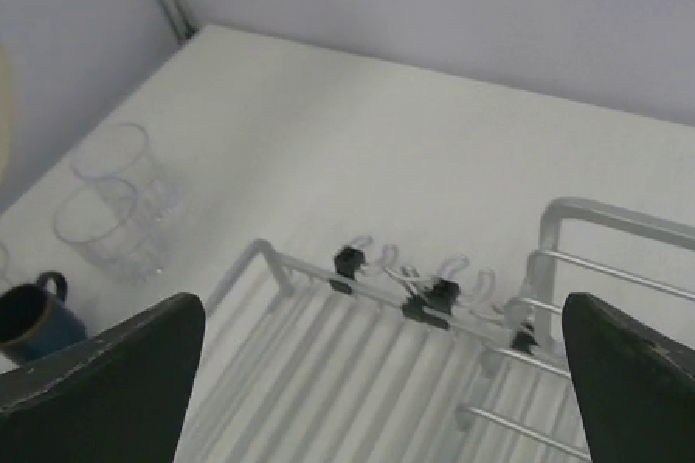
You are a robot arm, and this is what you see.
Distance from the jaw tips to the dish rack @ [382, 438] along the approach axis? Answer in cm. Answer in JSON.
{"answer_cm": 10.2}
